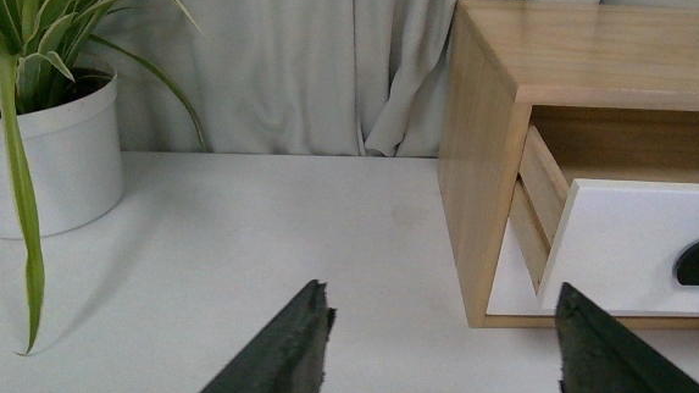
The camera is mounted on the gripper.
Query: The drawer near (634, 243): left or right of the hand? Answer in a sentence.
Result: With respect to the fingers, the drawer near (634, 243) is located on the right.
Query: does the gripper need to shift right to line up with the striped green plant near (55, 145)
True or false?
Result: False
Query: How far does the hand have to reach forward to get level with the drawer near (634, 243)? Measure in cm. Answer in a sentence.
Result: In the gripper's forward direction, the gap from the tips to the drawer near (634, 243) measures 11.9 cm.
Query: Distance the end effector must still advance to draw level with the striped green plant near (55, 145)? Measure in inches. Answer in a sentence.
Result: To be level with the striped green plant near (55, 145), the gripper must still advance 12.5 in.
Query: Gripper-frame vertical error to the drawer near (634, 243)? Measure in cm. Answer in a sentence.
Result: The up/down offset of the drawer near (634, 243) from the tool axis, in gripper coordinates, is 6.5 cm down.
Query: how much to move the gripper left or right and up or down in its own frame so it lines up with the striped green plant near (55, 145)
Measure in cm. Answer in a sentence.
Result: Aligning the claw with the striped green plant near (55, 145) in the gripper's frame takes 30.3 cm left and 9.6 cm down.
